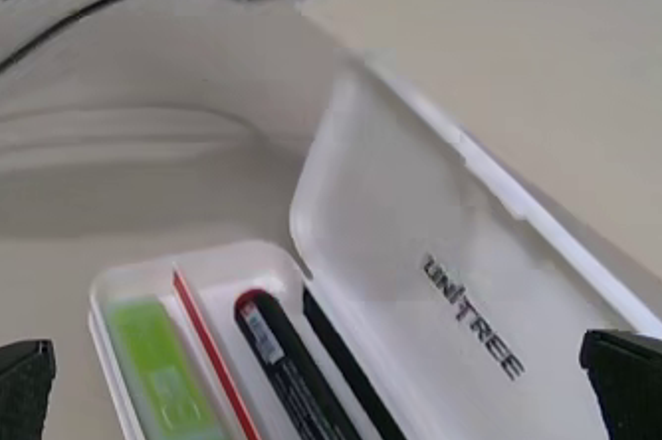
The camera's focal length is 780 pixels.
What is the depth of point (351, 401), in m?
0.29
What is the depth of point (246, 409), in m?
0.28
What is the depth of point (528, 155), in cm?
44.2
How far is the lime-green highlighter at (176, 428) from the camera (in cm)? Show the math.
Actual span ≈ 2.4 cm
Endpoints: (147, 439), (214, 414)
Apparent span = √((214 - 147)² + (439 - 414)²) = 72 px
Depth = focal length × actual span / apparent span = 780 × 2.4 / 72 = 26.0 cm
